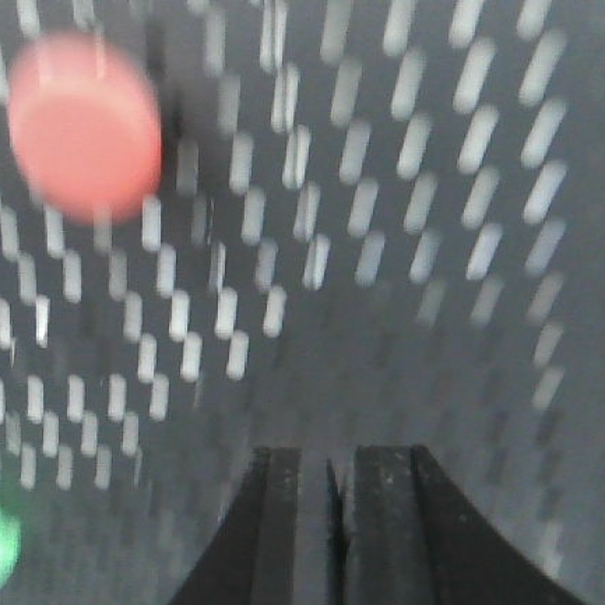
### What depth does the camera see the red button at?
[A] 171 millimetres [B] 98 millimetres
[A] 171 millimetres

